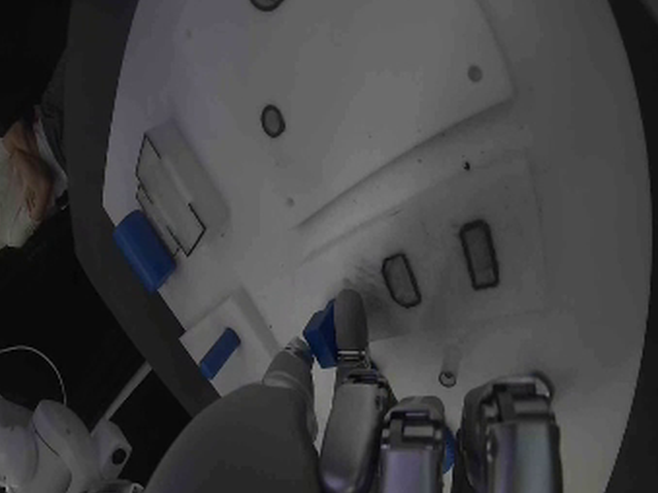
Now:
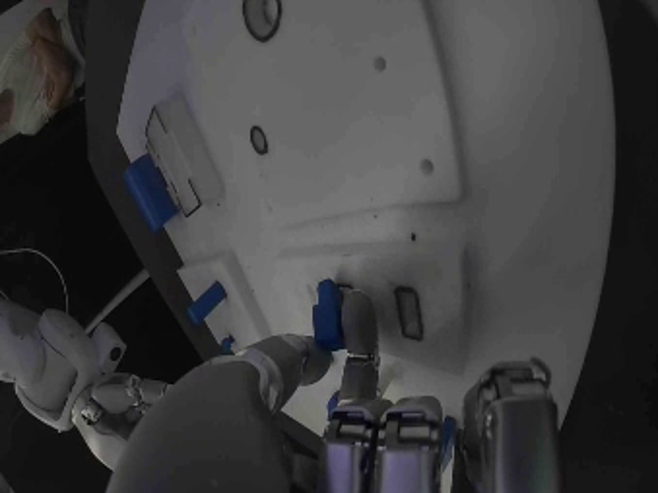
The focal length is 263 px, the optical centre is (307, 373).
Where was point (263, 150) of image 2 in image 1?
[278, 131]
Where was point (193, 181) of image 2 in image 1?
[194, 204]
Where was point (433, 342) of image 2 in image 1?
[514, 281]
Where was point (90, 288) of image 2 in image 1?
[91, 394]
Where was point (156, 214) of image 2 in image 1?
[152, 270]
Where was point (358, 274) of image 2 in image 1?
[409, 233]
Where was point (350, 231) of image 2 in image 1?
[390, 194]
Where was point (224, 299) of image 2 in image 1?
[236, 348]
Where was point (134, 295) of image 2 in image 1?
[137, 395]
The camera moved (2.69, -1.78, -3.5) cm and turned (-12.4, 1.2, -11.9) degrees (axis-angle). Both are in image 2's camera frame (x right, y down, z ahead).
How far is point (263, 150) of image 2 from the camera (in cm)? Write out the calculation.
In image 1: (278, 131)
Lens distortion: too large to triangulate
Depth by eye ~ 11.3 cm
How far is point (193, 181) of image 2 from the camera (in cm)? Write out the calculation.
In image 1: (194, 204)
Lens distortion: too large to triangulate
Depth by eye ~ 15.0 cm
